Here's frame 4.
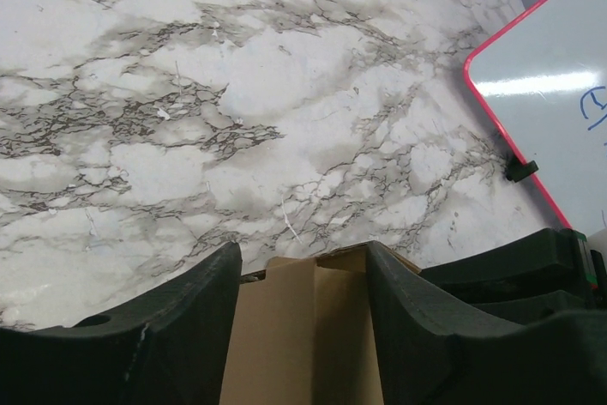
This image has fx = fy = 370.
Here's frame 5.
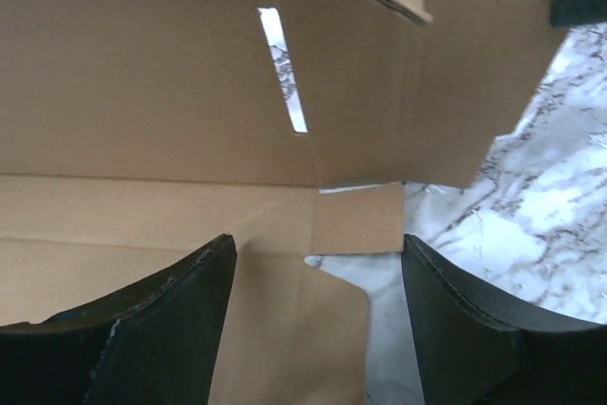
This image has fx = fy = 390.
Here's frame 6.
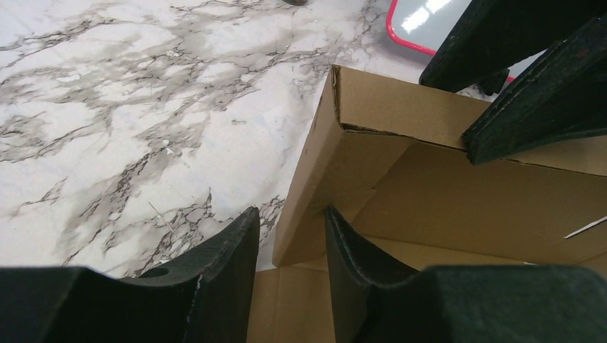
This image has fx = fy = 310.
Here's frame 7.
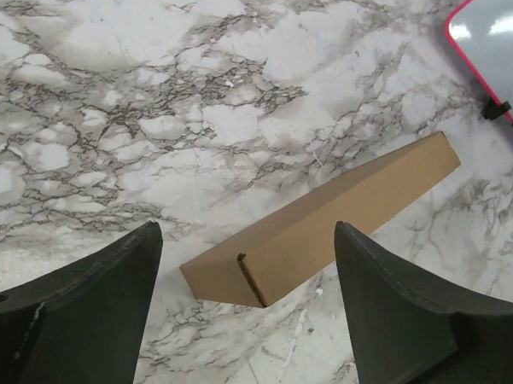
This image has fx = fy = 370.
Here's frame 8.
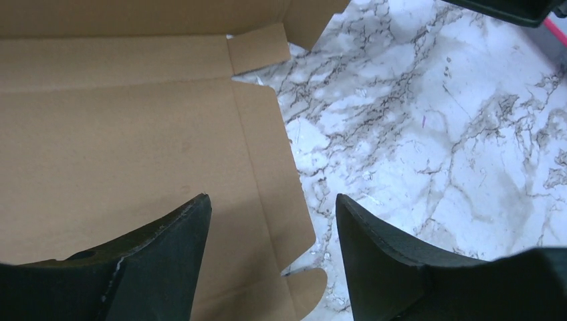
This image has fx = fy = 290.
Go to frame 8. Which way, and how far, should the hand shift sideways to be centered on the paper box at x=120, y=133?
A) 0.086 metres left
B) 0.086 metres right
A) 0.086 metres left
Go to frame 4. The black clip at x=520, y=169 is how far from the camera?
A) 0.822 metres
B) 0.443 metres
B) 0.443 metres
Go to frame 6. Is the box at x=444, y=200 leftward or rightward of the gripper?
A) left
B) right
B) right
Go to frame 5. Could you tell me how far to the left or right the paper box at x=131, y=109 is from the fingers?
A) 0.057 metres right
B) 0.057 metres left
B) 0.057 metres left
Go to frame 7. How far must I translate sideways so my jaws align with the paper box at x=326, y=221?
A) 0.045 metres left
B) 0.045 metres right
B) 0.045 metres right
